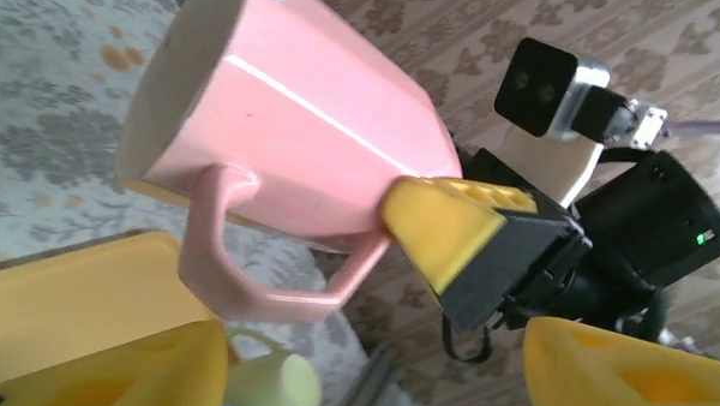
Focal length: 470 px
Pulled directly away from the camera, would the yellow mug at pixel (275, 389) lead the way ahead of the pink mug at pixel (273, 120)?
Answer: yes
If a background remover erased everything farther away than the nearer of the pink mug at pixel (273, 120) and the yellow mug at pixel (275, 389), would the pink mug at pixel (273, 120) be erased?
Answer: no
